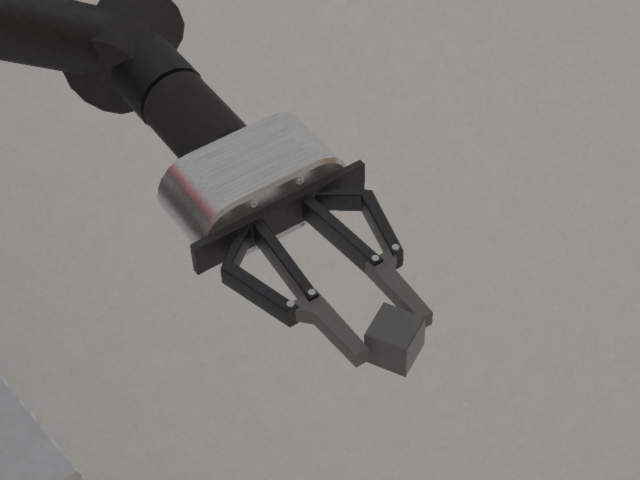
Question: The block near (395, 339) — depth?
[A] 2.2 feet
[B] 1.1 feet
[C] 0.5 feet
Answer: A

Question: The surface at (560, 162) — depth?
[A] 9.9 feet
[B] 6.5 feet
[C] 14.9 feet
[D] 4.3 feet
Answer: B

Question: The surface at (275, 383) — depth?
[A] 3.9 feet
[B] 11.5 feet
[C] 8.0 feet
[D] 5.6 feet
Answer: D

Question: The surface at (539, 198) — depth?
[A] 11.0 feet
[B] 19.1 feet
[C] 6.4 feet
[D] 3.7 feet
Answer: C

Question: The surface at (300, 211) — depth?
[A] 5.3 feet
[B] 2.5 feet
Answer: B

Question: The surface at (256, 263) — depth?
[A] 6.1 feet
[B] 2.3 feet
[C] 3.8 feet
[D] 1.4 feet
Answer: A

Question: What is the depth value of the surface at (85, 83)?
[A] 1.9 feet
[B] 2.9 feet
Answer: B

